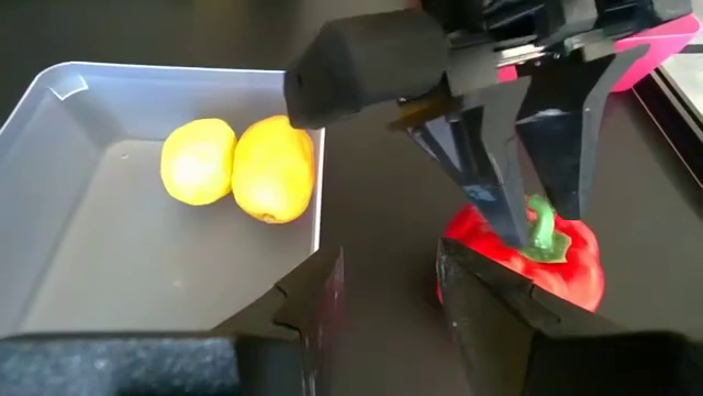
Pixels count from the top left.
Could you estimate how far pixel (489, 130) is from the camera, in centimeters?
13.8 centimeters

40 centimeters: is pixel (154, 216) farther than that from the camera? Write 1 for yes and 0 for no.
0

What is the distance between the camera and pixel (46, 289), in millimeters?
225 millimeters

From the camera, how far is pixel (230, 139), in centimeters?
24.1 centimeters

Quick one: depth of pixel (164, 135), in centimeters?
28.6 centimeters

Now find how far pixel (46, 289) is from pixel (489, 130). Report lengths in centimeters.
27.4 centimeters

